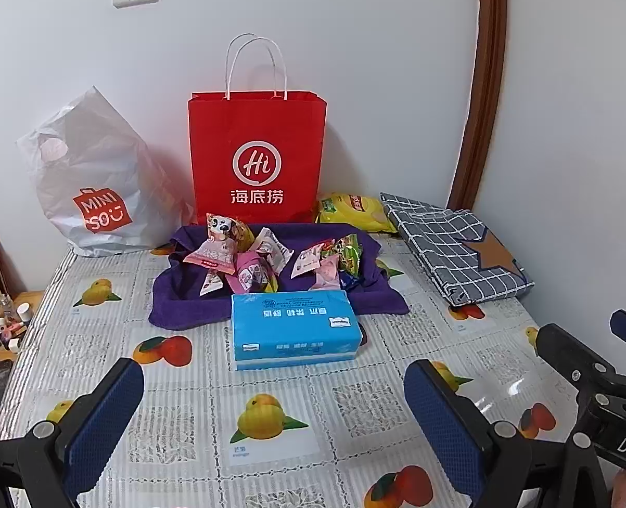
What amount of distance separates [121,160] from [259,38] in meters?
0.352

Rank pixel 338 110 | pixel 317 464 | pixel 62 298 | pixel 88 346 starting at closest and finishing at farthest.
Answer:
1. pixel 317 464
2. pixel 88 346
3. pixel 62 298
4. pixel 338 110

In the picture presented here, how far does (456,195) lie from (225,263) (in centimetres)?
68.7

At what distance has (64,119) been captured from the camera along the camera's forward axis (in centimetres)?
31.1

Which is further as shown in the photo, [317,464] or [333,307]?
[333,307]

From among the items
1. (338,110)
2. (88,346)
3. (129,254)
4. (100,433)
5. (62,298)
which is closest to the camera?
(100,433)

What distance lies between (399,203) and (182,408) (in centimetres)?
65.2

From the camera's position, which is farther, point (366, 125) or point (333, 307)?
point (366, 125)

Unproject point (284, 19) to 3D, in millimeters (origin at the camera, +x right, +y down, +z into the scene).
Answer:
(-40, -463, 505)

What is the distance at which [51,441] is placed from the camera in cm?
5.0

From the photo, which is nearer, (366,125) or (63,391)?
(63,391)

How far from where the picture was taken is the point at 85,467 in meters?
0.054

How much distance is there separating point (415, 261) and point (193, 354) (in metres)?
0.454

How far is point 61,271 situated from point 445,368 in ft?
2.224

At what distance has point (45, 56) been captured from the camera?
37.4cm

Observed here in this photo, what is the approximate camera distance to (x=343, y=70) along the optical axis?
1.964ft

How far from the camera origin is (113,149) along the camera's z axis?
40.6cm

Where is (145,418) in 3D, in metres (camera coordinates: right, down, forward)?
(-0.186, 0.188, 0.293)

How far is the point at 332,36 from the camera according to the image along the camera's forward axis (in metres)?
0.548

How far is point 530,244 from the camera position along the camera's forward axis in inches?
24.44

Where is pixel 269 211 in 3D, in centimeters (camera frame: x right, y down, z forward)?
(-8.1, -8.0, 59.4)

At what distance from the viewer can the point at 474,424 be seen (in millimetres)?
72

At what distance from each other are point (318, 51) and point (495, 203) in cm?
56.0
